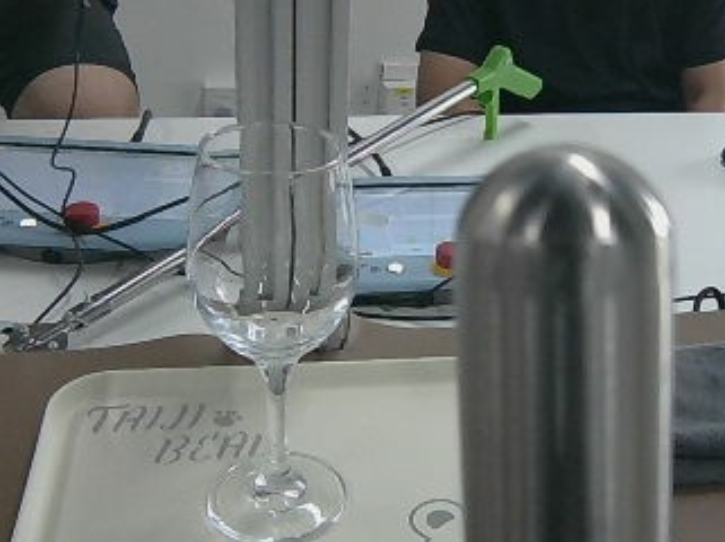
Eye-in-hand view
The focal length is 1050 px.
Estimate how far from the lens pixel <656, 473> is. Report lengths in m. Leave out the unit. 0.090
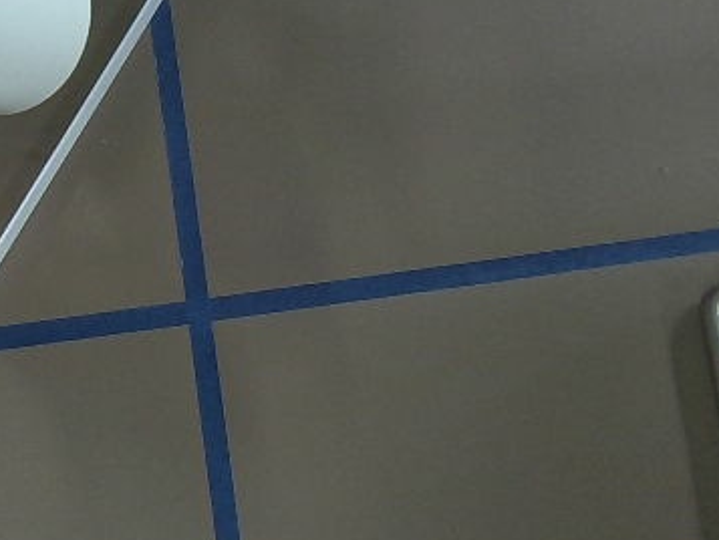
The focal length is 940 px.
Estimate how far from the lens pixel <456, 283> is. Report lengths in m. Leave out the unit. 0.405
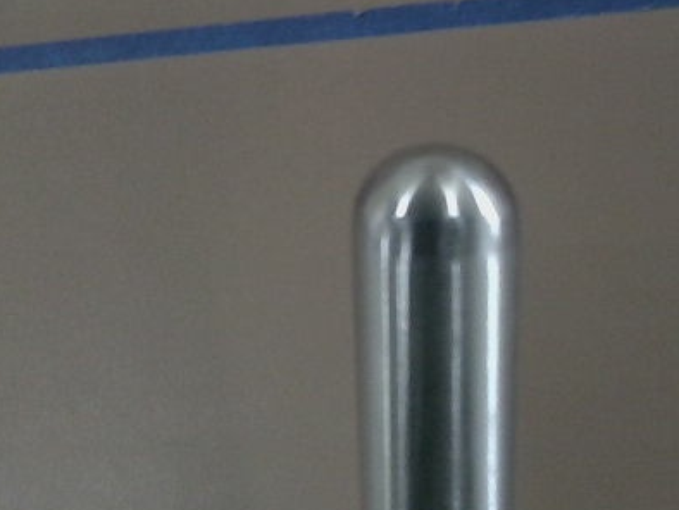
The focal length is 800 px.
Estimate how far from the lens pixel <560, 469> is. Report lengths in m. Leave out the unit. 0.289
